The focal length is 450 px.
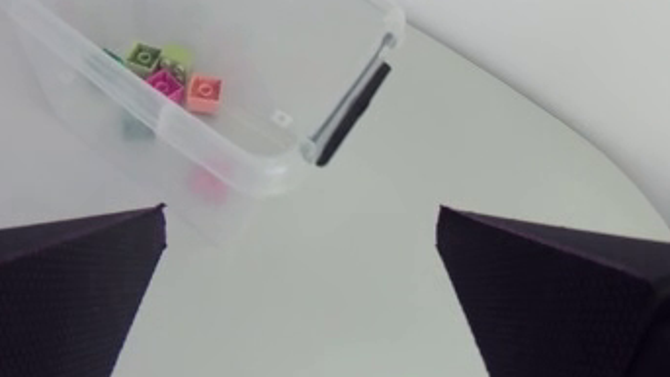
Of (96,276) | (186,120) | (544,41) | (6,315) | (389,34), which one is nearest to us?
(6,315)

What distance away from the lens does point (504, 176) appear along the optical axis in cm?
49.7

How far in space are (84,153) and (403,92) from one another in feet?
1.176

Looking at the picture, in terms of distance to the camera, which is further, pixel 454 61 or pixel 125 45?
pixel 454 61

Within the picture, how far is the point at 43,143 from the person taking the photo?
350 millimetres

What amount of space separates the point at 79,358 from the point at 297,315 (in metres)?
0.299

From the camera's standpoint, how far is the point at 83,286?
67mm

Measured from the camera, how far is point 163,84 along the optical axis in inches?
15.66

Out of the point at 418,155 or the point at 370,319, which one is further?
the point at 418,155

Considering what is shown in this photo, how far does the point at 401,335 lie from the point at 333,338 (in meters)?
0.061

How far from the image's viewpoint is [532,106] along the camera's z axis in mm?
582

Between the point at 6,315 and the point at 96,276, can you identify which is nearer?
the point at 6,315

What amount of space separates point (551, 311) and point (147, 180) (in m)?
0.365

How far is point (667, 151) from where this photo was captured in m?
0.546

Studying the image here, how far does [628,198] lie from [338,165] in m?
0.442

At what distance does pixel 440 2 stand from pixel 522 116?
194 millimetres

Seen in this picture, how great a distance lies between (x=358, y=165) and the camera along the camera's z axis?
1.462ft

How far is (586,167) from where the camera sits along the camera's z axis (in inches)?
21.85

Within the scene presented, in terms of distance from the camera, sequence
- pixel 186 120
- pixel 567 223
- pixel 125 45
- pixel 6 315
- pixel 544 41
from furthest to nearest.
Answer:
pixel 544 41 → pixel 567 223 → pixel 125 45 → pixel 186 120 → pixel 6 315

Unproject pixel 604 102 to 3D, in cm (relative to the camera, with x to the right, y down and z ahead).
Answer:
(39.1, -10.5, 54.9)

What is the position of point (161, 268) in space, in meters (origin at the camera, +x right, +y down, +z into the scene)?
(-0.138, 0.069, 0.338)

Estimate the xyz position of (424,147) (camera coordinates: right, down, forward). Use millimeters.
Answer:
(99, -43, 483)

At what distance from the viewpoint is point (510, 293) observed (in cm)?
7.7
